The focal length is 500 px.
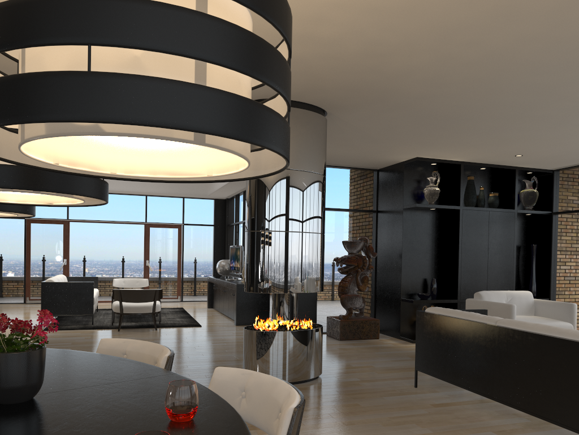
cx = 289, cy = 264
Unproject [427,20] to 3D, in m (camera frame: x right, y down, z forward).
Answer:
(0.86, -1.53, 3.12)

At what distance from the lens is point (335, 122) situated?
18.1ft

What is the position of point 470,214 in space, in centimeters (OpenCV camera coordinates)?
(277, -77, 764)

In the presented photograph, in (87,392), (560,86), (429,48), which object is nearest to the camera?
(87,392)

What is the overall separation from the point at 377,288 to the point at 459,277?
53.9 inches

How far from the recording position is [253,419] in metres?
1.84

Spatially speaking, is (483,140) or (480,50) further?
(483,140)

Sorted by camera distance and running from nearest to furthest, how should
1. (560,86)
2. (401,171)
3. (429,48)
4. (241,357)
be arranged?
(429,48) < (560,86) < (241,357) < (401,171)

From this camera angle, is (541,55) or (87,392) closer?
(87,392)

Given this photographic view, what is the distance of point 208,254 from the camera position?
13.3 meters

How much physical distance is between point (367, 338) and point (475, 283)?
6.16 ft

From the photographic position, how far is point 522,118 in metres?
5.24

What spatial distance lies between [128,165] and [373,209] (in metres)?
7.73

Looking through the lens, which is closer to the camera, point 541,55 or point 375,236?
point 541,55

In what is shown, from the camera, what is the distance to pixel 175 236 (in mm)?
12958

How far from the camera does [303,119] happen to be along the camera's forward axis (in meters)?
4.82

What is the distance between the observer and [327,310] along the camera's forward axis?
27.0ft

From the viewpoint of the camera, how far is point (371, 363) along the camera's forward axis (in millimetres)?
5891

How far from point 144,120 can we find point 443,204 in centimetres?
774

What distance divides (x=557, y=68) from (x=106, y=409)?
4025mm

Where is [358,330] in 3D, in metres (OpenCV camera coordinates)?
(1.04, 0.98, 7.56)

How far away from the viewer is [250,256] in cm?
481

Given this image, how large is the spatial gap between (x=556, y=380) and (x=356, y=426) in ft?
4.58
